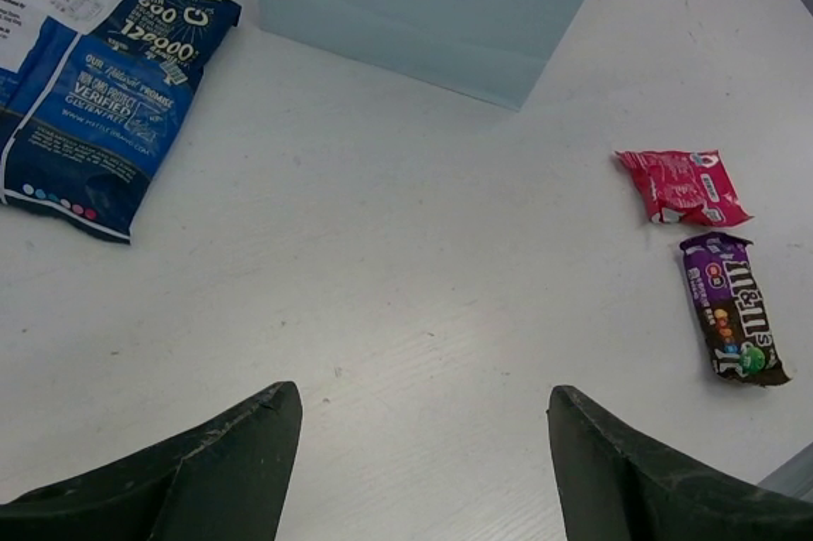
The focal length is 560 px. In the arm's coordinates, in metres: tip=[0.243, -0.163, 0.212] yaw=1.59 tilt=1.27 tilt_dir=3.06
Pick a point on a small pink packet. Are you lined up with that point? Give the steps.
Small pink packet: at (683, 187)
Going straight down, the gripper lands at: (336, 479)
Error right in the picture ≈ 0.259 m
Error up in the picture ≈ 0.237 m
Picture right, in the arm's axes = (cos(yaw), sin(yaw)) = (cos(1.59), sin(1.59)) = (-0.019, 1.000)
Picture up, in the arm's axes = (-sin(yaw), cos(yaw)) = (-1.000, -0.019)
Move = error right × picture right + error up × picture up = 0.259 × (-0.019, 1.000) + 0.237 × (-1.000, -0.019) = (-0.242, 0.254) m
New position = tip + move = (0.243, -0.163) + (-0.242, 0.254) = (0.001, 0.091) m
Length of the move = √((-0.242)² + 0.254²) = 0.351 m
Lined up (within 0.02 m)? 0.351 ≥ 0.02, so no
